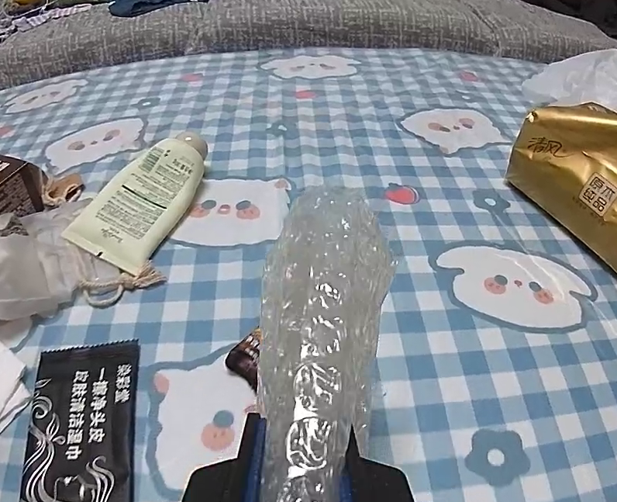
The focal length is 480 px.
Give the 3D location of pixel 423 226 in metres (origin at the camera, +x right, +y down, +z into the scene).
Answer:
(0.077, -0.017, 0.317)

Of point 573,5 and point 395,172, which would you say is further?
point 573,5

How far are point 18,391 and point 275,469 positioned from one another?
7.54 inches

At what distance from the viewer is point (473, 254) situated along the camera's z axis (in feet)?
0.98

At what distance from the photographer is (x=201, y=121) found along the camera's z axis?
1.406 feet

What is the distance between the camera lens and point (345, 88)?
48.3 centimetres

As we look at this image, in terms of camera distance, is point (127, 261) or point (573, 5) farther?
point (573, 5)

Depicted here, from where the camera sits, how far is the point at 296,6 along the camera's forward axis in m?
0.94

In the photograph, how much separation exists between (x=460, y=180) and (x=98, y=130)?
13.16 inches

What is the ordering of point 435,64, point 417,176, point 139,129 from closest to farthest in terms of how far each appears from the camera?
1. point 417,176
2. point 139,129
3. point 435,64

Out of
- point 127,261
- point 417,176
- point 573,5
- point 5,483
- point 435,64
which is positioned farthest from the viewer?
point 573,5

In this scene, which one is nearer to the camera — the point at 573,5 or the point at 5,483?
the point at 5,483

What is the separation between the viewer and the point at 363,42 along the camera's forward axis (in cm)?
95.8

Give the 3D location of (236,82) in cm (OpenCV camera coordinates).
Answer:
(-7.6, -18.4, 49.5)

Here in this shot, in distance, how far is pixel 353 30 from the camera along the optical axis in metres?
0.94

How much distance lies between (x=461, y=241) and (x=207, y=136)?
0.762 feet

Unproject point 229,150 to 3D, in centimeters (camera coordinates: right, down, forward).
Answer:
(-6.5, -8.4, 38.7)

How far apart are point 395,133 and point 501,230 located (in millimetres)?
143

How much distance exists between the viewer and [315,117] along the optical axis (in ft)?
1.41

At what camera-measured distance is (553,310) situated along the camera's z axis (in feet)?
0.87

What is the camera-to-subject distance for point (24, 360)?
0.763 ft

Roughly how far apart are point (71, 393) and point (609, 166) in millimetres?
365

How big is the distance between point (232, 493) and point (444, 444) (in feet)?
0.49
